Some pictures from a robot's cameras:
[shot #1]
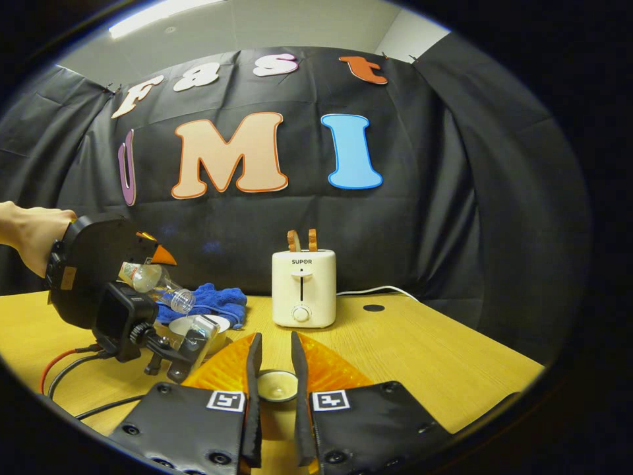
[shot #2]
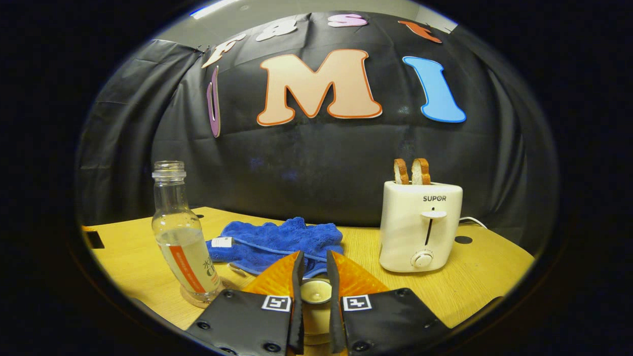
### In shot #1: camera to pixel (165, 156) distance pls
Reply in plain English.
I'd estimate 54.0 cm.

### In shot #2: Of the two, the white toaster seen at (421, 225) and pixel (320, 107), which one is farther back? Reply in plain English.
Pixel (320, 107), it's more distant.

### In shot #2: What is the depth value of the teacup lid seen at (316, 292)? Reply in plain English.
Around 9.4 cm.

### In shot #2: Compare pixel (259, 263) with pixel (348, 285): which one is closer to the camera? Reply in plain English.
Pixel (348, 285), I think.

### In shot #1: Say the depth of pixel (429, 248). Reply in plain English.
Around 60.7 cm.

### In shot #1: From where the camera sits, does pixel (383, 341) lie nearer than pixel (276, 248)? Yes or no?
yes

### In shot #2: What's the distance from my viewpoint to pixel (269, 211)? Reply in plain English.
Close to 54.8 cm.

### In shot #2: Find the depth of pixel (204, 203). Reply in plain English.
About 65.2 cm.

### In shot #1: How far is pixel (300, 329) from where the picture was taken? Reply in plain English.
The camera is 38.8 cm from pixel (300, 329).

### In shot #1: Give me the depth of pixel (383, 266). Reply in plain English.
62.0 cm or so.

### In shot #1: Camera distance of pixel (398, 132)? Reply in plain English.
The camera is 60.7 cm from pixel (398, 132).

